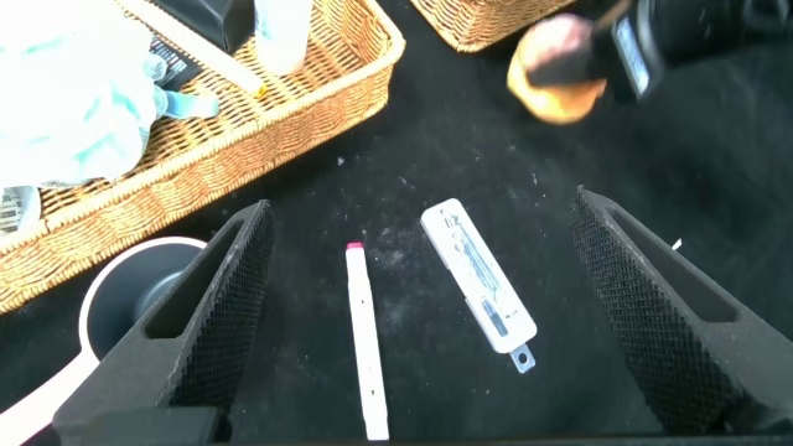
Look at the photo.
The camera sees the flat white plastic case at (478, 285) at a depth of 31.1cm.
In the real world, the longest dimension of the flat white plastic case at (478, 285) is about 14.5cm.
